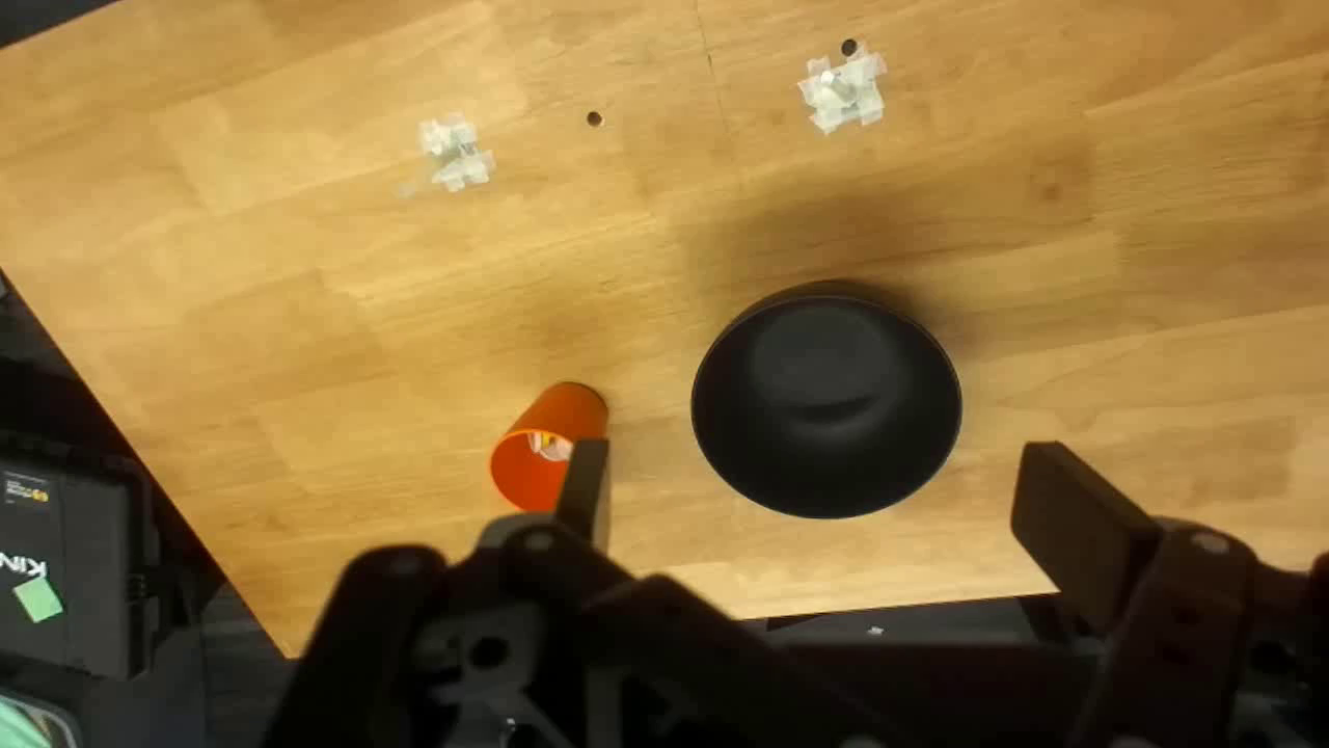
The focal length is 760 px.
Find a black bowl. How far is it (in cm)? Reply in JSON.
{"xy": [828, 385], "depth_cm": 54.7}
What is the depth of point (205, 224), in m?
0.569
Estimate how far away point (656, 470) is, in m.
0.615
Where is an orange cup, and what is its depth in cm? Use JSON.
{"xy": [565, 417], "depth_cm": 53.3}
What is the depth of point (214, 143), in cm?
53.5
